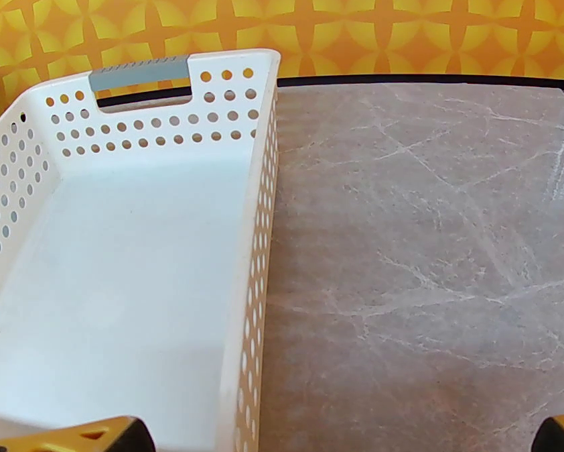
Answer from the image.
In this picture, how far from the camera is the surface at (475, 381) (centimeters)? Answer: 18.9 cm
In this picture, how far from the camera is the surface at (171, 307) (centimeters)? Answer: 23.8 cm
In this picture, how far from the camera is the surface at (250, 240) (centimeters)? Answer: 15.7 cm
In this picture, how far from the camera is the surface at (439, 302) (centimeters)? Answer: 22.5 cm
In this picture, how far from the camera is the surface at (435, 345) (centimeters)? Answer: 20.7 cm
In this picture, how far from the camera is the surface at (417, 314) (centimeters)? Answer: 22.1 cm
